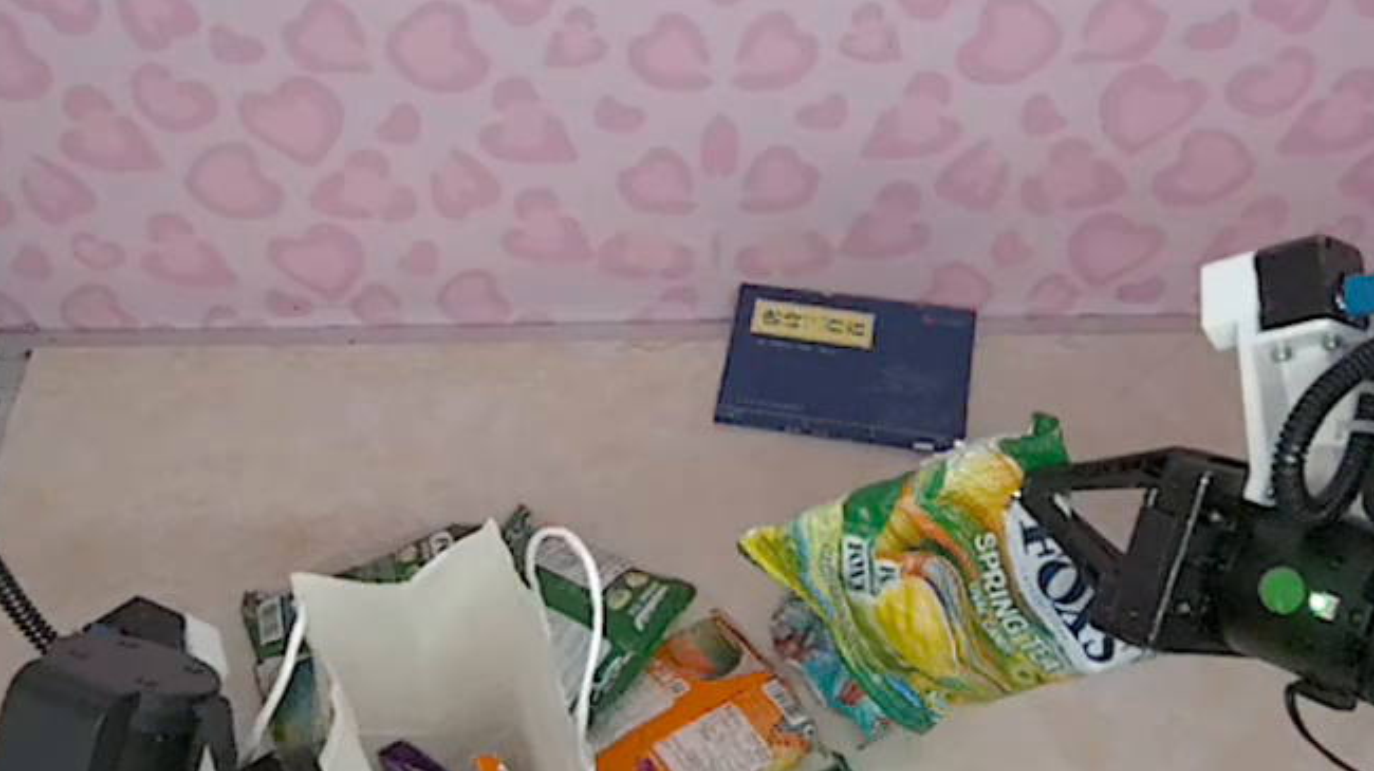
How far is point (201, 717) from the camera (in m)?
0.520
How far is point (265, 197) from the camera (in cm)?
116.1
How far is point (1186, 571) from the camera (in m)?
0.522
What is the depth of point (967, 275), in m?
1.236
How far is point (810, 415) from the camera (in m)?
1.178
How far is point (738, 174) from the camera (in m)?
1.153
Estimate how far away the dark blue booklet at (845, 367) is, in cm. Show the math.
Edge pixels: (718, 349), (972, 385)
Real size: about 19.0 cm
Apparent size = sqrt((972 - 718)^2 + (385 - 349)^2) = 257 px
Focal length: about 1580 px
Distance = focal length * real size / apparent size = 1580 * 19.0 / 257 = 116.8 cm
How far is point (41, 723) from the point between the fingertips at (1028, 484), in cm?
37.2
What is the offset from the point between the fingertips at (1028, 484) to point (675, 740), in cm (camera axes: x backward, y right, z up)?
-34.3, -13.1, -16.0
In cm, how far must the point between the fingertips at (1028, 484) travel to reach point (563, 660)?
44.4
